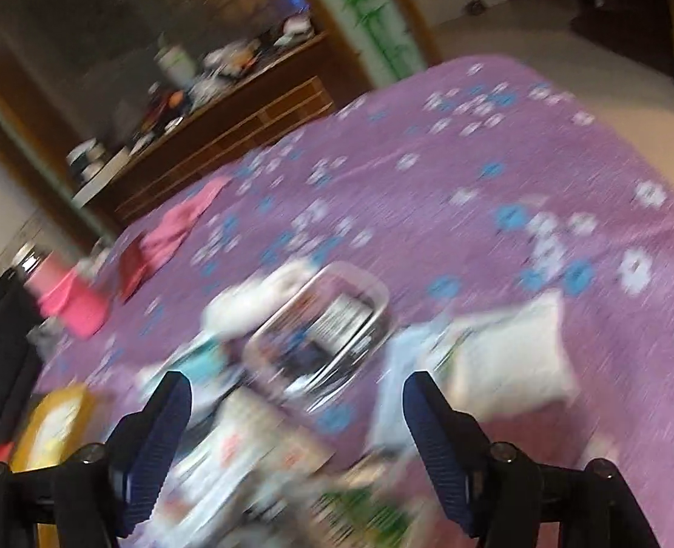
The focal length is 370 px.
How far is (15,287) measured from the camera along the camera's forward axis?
44.50 inches

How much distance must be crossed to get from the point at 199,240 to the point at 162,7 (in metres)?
1.092

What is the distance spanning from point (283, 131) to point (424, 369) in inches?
42.49

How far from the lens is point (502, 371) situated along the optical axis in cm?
18.7

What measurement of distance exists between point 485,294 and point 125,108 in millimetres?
1553

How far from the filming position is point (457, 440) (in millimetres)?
80

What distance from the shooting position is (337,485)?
17.3 cm

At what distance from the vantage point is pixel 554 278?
0.210 m

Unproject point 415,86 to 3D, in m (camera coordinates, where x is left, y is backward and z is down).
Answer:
(-0.129, -0.528, -0.294)

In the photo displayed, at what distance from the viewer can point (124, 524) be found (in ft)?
0.184

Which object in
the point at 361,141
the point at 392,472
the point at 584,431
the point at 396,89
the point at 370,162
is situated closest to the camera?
the point at 584,431

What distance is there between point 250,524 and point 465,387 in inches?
5.26

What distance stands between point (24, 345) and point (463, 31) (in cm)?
413.0

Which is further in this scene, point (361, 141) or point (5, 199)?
point (5, 199)

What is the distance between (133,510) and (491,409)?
0.570 ft

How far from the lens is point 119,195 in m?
1.308

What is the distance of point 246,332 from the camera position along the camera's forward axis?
0.318 metres

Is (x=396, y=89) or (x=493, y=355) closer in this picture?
(x=493, y=355)

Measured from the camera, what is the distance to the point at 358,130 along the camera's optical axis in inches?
20.12

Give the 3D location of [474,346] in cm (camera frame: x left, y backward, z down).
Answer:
(-8.2, -20.9, 4.3)

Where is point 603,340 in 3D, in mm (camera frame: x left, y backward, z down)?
(-150, -166, 36)

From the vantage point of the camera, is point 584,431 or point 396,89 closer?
point 584,431

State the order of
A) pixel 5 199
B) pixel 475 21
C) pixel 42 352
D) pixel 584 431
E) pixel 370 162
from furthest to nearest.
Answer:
pixel 475 21 > pixel 5 199 > pixel 42 352 > pixel 370 162 > pixel 584 431
